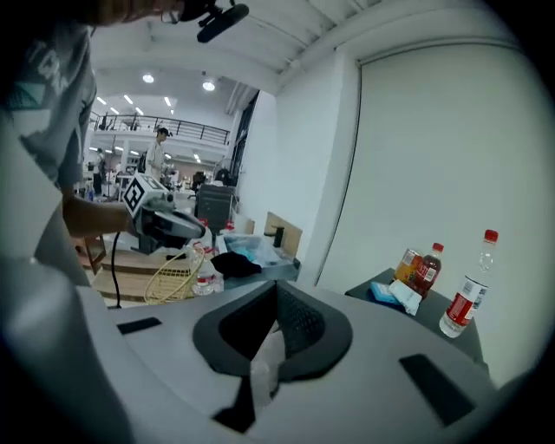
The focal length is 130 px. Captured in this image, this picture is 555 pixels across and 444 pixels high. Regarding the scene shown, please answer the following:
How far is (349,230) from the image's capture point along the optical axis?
0.835 m

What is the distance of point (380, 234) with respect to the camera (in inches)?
25.34

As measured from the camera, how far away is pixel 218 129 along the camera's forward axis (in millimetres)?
4403

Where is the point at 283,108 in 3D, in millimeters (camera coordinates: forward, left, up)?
(1261, -63, 1305)

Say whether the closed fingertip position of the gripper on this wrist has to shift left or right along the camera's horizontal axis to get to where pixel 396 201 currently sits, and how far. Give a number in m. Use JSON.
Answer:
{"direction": "right", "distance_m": 0.656}

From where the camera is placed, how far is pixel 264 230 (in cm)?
140.3

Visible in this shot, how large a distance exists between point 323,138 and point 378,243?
769 millimetres

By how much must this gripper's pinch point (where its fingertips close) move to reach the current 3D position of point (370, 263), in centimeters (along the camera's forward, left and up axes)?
(56.6, -56.7, -20.6)

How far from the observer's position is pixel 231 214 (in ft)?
6.300

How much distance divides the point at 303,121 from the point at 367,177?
2.328 ft

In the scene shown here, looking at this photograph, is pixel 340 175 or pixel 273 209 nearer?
pixel 340 175

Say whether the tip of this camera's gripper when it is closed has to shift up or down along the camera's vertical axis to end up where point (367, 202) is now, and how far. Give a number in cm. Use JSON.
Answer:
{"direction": "up", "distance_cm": 16.5}

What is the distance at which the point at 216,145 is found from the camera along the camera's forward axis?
4.649 metres

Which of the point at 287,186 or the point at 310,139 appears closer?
the point at 310,139

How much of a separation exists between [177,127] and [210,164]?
207.0 cm

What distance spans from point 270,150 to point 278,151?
0.225 metres

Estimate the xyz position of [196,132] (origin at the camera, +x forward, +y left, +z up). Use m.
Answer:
(4.132, 3.229, 3.499)

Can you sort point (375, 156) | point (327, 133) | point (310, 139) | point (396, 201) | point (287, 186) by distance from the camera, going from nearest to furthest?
point (396, 201) < point (375, 156) < point (327, 133) < point (310, 139) < point (287, 186)

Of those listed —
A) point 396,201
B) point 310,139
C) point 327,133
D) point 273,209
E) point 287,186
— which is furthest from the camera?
point 273,209

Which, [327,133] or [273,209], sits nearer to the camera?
[327,133]

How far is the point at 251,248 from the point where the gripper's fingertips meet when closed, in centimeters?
104.1

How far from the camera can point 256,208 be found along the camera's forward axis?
1670 millimetres

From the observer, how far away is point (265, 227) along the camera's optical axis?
1.387 m

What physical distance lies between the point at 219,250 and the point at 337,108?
1.220m

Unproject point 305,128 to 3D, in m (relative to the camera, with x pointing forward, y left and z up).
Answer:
(0.946, -0.231, 0.759)

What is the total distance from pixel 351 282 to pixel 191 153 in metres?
6.509

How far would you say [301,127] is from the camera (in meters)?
0.992
